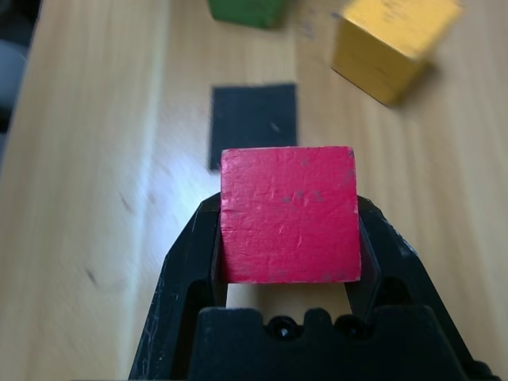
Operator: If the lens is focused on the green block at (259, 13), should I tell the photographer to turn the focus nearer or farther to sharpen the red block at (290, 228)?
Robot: nearer
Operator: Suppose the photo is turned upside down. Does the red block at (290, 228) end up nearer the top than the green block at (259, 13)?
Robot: yes
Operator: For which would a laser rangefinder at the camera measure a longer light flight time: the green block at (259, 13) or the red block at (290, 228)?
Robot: the green block
